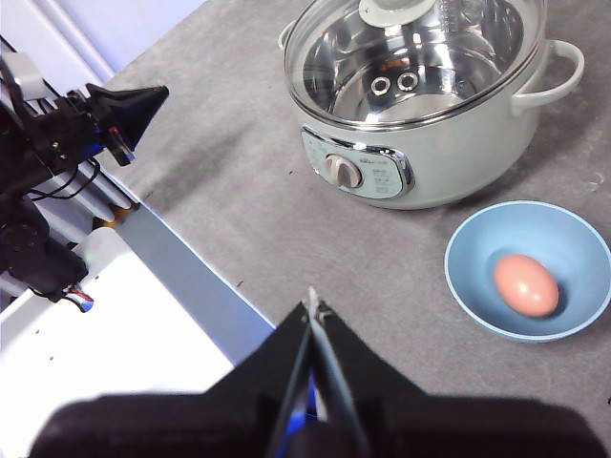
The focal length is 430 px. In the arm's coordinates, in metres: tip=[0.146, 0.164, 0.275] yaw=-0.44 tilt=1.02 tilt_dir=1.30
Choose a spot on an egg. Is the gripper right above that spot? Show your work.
Egg: pixel (525, 283)
Where the gripper would land: (398, 453)
Offset right in the image: about 0.120 m
Offset up in the image: about 0.115 m
Image right, in the arm's axes = (cos(yaw), sin(yaw)) = (cos(-0.44), sin(-0.44)) = (0.905, -0.426)
Image up, in the arm's axes = (-sin(yaw), cos(yaw)) = (0.426, 0.905)
Move = offset right * image right + offset up * image up = 0.120 * (0.905, -0.426) + 0.115 * (0.426, 0.905) = (0.158, 0.053) m
New position = tip + move = (0.146, 0.164) + (0.158, 0.053) = (0.304, 0.217) m
Length of the move = sqrt(0.158^2 + 0.053^2) = 0.167 m
Lined up (within 0.02 m)? 0.167 >= 0.02, so no
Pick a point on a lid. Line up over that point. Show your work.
Lid: pixel (357, 73)
Where the gripper would land: (398, 453)
Offset right in the image: about 0.005 m (as if seen from straight overhead; perspective puts the point's pixel left of the landing spot)
Offset up in the image: about 0.365 m
Image right, in the arm's axes = (cos(yaw), sin(yaw)) = (cos(-0.44), sin(-0.44)) = (0.905, -0.426)
Image up, in the arm's axes = (-sin(yaw), cos(yaw)) = (0.426, 0.905)
Move = offset right * image right + offset up * image up = 0.005 * (0.905, -0.426) + 0.365 * (0.426, 0.905) = (0.160, 0.328) m
New position = tip + move = (0.146, 0.164) + (0.160, 0.328) = (0.306, 0.492) m
Length of the move = sqrt(0.160^2 + 0.328^2) = 0.365 m
Already lined up (within 0.02 m)? 0.365 >= 0.02, so no
